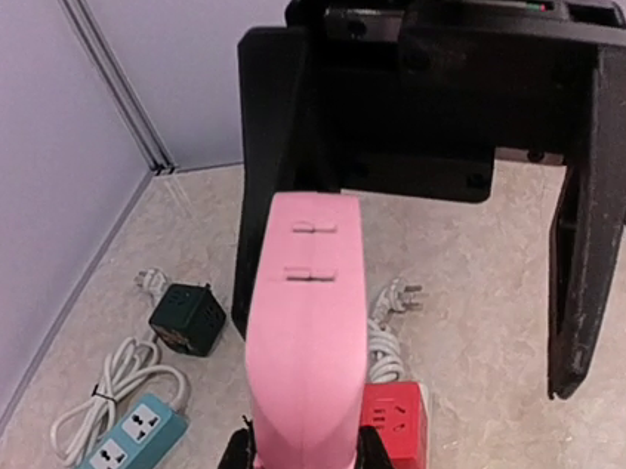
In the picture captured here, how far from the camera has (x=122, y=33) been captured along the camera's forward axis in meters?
0.78

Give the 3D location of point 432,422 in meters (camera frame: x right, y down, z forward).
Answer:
(0.102, 0.161, 0.421)

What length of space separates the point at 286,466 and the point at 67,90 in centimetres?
80.9

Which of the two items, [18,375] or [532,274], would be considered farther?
[18,375]

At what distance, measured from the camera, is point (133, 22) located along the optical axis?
29.83 inches

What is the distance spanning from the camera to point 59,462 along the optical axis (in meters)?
0.49

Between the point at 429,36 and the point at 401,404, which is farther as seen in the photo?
the point at 401,404

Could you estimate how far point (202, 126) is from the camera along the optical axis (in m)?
0.88

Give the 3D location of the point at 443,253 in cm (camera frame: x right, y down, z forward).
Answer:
(14.0, 2.2, 55.4)

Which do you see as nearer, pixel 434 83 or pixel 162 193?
pixel 434 83

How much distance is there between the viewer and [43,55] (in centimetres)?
68.8

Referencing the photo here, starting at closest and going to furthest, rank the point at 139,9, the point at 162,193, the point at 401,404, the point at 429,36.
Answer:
the point at 429,36 → the point at 401,404 → the point at 139,9 → the point at 162,193

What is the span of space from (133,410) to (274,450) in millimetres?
475

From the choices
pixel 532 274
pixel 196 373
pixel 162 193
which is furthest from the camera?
pixel 162 193

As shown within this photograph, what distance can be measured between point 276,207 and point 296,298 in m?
0.02

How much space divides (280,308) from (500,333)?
43.6cm

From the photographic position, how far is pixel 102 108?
0.81 metres

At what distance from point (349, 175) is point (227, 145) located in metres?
0.77

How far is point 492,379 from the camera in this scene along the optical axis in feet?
1.41

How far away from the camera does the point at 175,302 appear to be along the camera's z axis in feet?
1.79

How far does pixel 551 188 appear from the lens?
1.857ft

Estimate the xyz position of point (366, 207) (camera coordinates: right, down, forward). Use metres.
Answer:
(0.066, -0.033, 0.649)

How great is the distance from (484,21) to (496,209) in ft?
1.59
